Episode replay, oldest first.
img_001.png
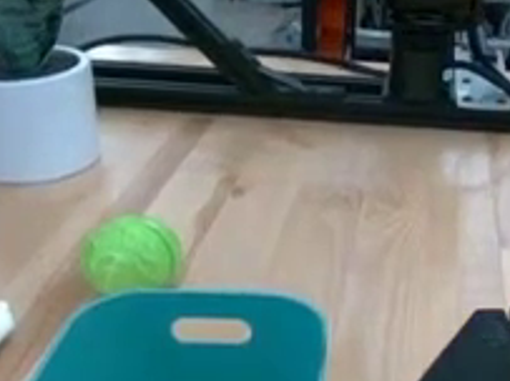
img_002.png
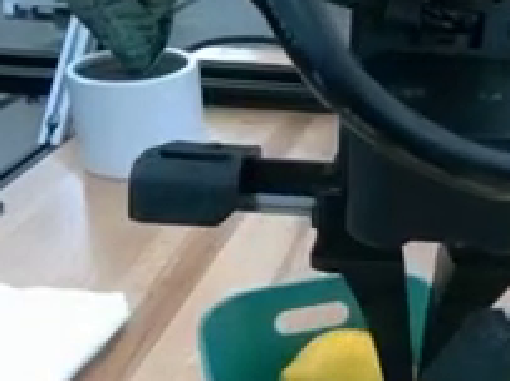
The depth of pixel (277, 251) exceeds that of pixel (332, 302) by 117 mm.
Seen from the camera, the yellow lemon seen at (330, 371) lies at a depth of 345 mm.
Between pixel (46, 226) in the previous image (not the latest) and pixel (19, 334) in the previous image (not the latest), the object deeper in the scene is pixel (46, 226) in the previous image (not the latest).
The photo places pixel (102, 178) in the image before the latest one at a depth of 631 mm.
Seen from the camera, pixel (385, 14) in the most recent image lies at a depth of 210 mm.
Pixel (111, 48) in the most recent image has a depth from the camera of 625 mm.
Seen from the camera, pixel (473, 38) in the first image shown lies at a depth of 735 mm.
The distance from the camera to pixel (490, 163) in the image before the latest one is 637 mm.
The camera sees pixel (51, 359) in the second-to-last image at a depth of 345 mm.
